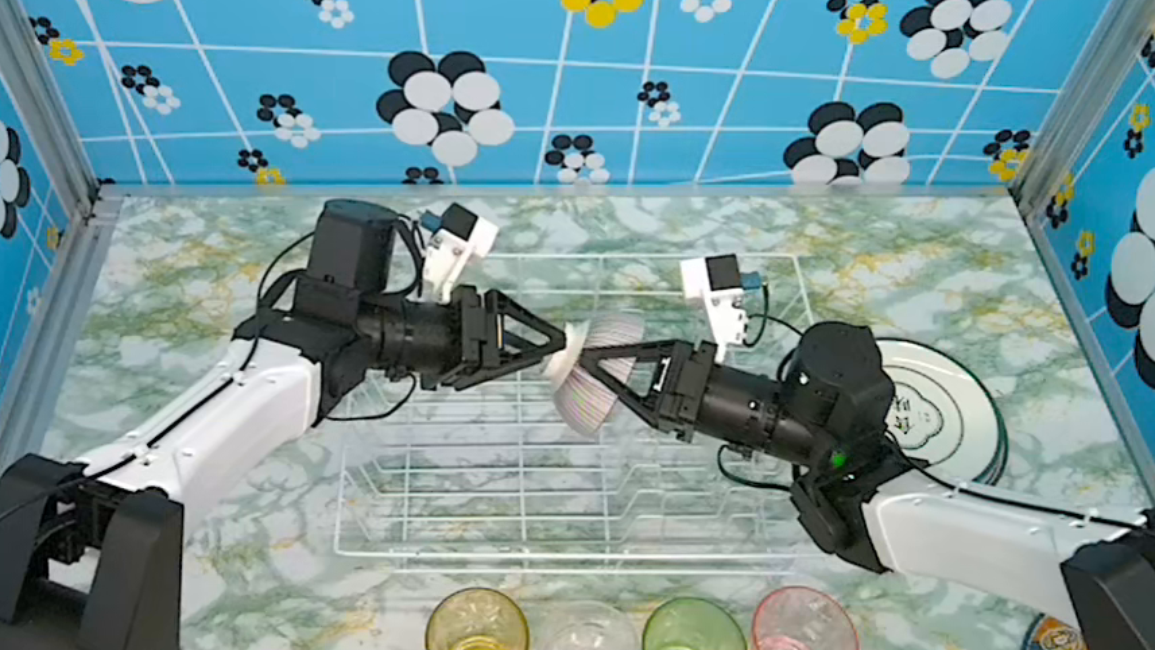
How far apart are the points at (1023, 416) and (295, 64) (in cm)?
86.5
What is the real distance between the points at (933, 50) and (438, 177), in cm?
59.6
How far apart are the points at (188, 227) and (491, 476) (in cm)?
49.7
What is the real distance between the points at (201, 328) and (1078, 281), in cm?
102.0
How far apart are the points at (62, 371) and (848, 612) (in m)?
0.83
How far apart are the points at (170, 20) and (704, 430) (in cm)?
72.3
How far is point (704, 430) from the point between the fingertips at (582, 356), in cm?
11.2
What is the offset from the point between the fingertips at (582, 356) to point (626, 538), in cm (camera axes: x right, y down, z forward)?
4.9, 17.5, 10.7
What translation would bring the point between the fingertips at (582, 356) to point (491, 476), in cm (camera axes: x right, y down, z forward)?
-7.5, 13.3, 18.1
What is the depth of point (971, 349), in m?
1.07
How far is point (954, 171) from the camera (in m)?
1.24
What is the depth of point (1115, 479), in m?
0.98
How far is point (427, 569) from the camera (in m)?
0.92
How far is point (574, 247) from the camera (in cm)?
117.7
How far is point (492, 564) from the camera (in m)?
0.93
